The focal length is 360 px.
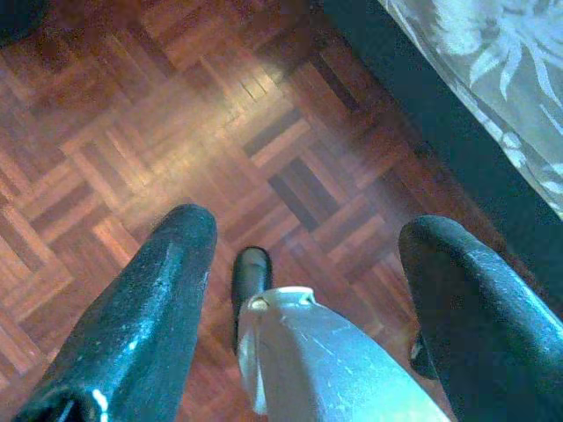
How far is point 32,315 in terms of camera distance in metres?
0.64

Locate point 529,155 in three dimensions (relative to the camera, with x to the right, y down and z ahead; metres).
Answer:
(0.304, -0.066, 0.426)

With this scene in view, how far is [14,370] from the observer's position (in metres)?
0.64

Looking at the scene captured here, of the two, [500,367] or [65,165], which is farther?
[65,165]

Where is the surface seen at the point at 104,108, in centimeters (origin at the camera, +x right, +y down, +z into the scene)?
(-32.7, -18.6, 65.3)

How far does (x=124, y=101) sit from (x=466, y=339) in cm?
70.7

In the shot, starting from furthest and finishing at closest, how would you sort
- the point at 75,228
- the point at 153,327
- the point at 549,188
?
1. the point at 75,228
2. the point at 549,188
3. the point at 153,327

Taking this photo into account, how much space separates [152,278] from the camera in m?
0.06

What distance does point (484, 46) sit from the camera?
15.10 inches

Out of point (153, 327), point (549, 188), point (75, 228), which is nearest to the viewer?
point (153, 327)

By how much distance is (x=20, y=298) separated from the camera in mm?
640

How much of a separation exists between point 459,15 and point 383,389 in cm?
39.7

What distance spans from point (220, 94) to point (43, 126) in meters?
0.33

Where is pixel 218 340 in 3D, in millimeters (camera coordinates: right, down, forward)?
(-115, 244, 652)

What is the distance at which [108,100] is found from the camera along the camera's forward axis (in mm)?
654

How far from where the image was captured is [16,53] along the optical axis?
0.65 metres

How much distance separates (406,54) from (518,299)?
49.7 cm

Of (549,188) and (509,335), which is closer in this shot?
(509,335)

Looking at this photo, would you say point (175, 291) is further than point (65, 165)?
No

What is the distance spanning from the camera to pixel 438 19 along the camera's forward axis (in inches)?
15.60

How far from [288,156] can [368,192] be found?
16.6 centimetres

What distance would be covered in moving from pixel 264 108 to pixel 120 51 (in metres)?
0.29

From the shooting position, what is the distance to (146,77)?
65.6cm
